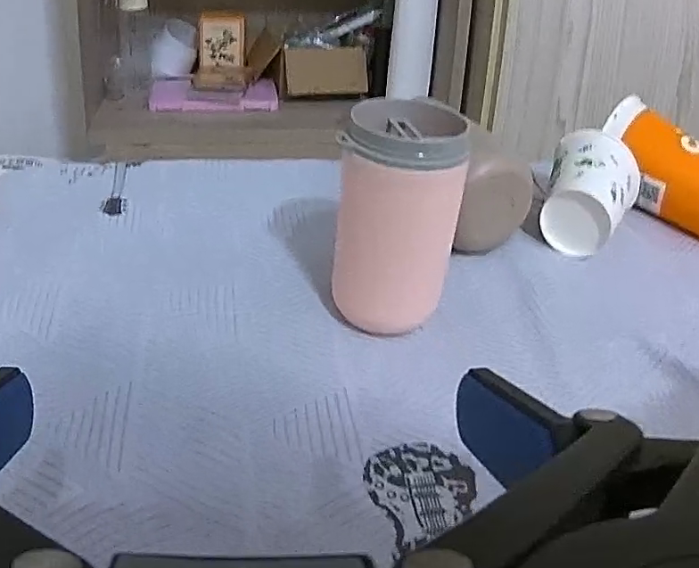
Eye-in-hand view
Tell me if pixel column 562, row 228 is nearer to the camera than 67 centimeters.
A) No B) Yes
B)

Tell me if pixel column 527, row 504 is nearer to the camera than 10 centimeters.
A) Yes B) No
A)

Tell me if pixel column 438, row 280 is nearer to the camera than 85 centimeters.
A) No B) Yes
B)

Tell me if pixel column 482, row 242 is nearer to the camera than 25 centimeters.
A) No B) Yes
A)

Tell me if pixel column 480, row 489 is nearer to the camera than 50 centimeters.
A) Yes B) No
A)

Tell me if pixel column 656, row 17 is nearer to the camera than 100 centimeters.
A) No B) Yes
B)

